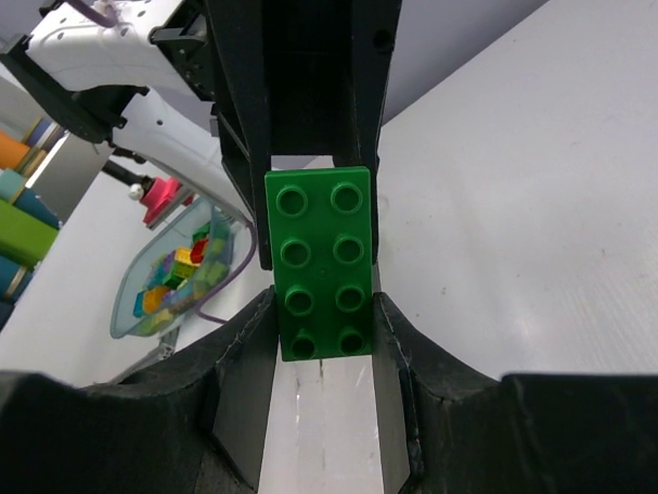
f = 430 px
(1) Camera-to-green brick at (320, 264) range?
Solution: Approximately 13.1 centimeters
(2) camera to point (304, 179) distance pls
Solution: Approximately 12.4 centimeters
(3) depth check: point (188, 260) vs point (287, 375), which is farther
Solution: Point (188, 260)
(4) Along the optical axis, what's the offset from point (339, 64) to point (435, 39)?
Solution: Approximately 52.4 centimeters
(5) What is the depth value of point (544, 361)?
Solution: Approximately 35.1 centimeters
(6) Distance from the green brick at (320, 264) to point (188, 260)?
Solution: Approximately 86.5 centimeters
